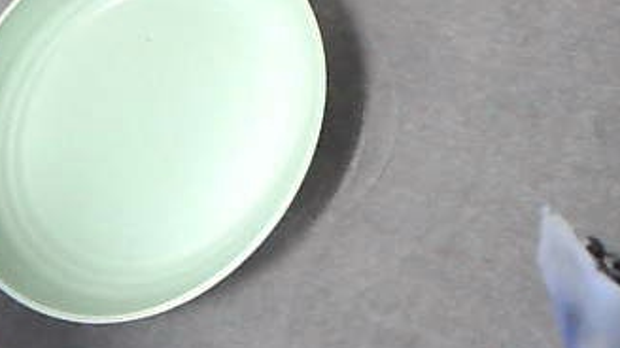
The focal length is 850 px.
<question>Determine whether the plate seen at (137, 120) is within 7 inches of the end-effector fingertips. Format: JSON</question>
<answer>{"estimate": false}</answer>
